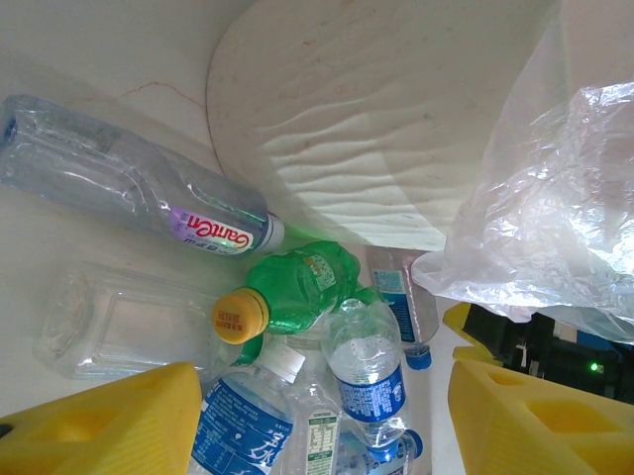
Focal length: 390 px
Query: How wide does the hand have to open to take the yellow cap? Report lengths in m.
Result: 0.034 meters
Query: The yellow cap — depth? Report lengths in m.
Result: 0.228 meters
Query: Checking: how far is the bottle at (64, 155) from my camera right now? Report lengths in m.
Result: 0.199 meters
